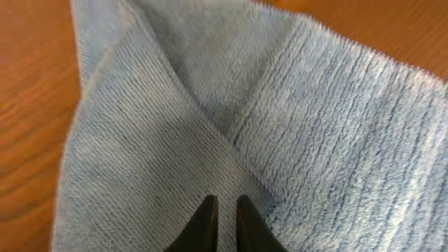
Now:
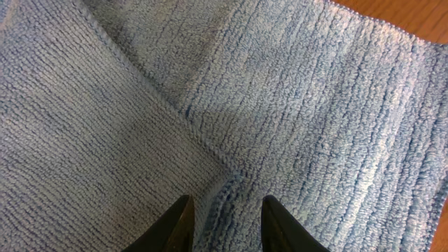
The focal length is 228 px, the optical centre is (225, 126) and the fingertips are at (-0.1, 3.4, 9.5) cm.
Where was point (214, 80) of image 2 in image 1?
[260, 115]
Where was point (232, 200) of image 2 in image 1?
[270, 222]
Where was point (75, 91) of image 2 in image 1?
[145, 118]
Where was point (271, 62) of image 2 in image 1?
[310, 100]
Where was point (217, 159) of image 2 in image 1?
[259, 184]
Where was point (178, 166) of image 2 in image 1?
[225, 188]
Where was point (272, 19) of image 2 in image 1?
[313, 62]
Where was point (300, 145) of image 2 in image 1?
[335, 177]
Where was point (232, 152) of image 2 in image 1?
[272, 179]
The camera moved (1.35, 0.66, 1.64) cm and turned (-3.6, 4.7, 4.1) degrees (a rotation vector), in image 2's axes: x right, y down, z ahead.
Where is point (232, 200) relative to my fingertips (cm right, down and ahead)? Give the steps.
Match in image 1: (270, 222)
Lens distortion: small
Without the rotation = (270, 222) rotated by (3.6, -4.7, -4.1) degrees = (256, 202)
Disparity in x = 256 − 232 = 24 px
Pixels from centre = 256 − 225 = 31 px
Depth = (focal length × move right − pixels from centre × move ahead) / disparity = (228 × 1.35 − 31 × 1.64) / 24 = (307.8 − 50.84) / 24 = 256.96 / 24 = 10.7 cm
Right of the camera = (x − centre x) × depth / focal length = (232 − 225) × 10.7 / 228 = 0.3 cm
Down from the camera = (y − centre y) × depth / focal length = (200 − 126) × 10.7 / 228 = 3.5 cm
Offset = (right, down, depth) − fingertips = (0.3, 3.5, 10.7) − (-0.1, 3.4, 9.5) = (0.4, 0.1, 1.2) cm
Between the fingers? maybe
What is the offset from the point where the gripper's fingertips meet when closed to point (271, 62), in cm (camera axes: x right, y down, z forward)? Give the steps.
Match in image 1: (310, 100)
Lens distortion: small
Without the rotation = (310, 100) rotated by (3.6, -4.7, -4.1) degrees = (287, 81)
Disparity in y = 81 − 62 = 19 px
Pixels from centre = 81 − 126 = -45 px
Depth = (focal length × move down − pixels from centre × move ahead) / disparity = (228 × 0.66 − (-45) × 1.64) / 19 = (150.48 − (-73.8)) / 19 = 224.28 / 19 = 11.8 cm
Right of the camera = (x − centre x) × depth / focal length = (271 − 225) × 11.8 / 228 = 2.4 cm
Down from the camera = (y − centre y) × depth / focal length = (62 − 126) × 11.8 / 228 = -3.3 cm
Offset = (right, down, depth) − fingertips = (2.4, -3.3, 11.8) − (-0.1, 3.4, 9.5) = (2.5, -6.7, 2.3) cm
Between the fingers? no
